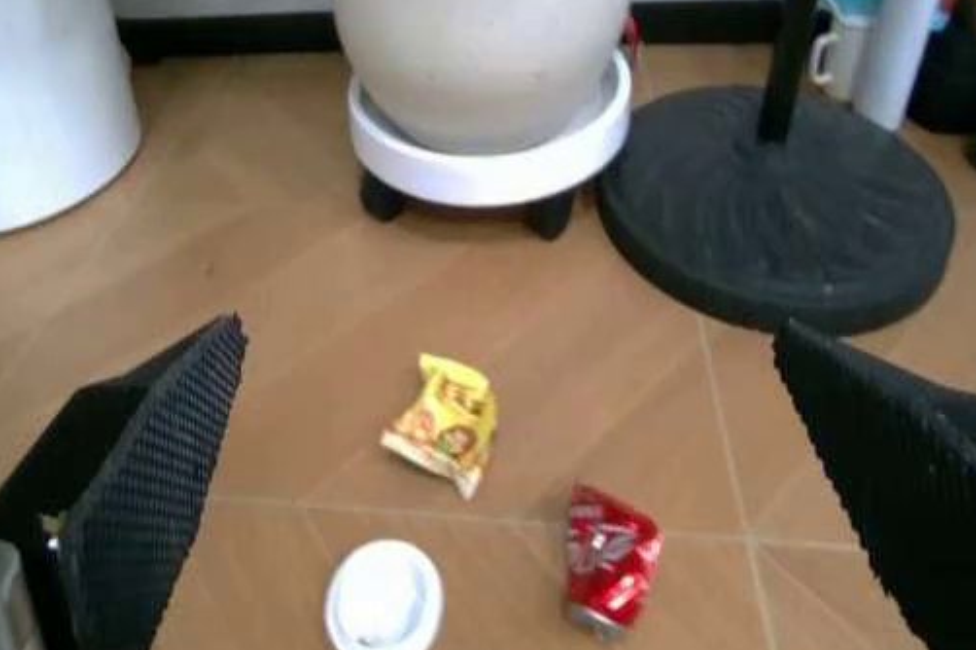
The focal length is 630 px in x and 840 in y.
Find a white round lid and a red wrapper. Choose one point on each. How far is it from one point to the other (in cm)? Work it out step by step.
White round lid: at (385, 602), depth ~ 51.0 cm
Red wrapper: at (609, 557), depth ~ 47.4 cm
Offset in the image plane ~ 17.7 cm
Depth offset = 51.0 - 47.4 = 3.6 cm
Straight-line distance = sqrt(offset in the image plane**2 + depth offset**2) = sqrt(17.7**2 + 3.6**2) = 18.1 cm
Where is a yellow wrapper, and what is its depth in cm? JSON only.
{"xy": [444, 419], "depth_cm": 61.8}
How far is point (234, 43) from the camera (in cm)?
126.3
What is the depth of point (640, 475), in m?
0.585
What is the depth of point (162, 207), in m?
0.934
